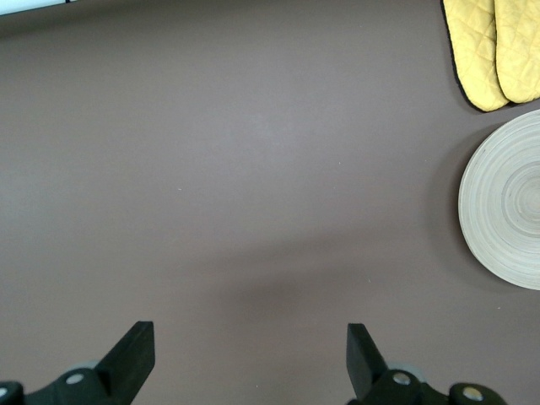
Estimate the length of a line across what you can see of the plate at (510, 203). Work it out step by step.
Physical size ≈ 24.7 cm
Edges: (499, 128), (499, 277)
Apparent size = 277 - 128 = 149 px
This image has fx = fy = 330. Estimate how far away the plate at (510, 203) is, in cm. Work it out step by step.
Distance = focal length * physical size / apparent size = 330 * 24.7 / 149 = 54.7 cm
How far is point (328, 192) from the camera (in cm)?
56.4
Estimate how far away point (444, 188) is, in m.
0.559
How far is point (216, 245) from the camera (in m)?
0.577
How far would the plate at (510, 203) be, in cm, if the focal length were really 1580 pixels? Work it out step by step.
Distance = focal length * physical size / apparent size = 1580 * 24.7 / 149 = 261.9 cm
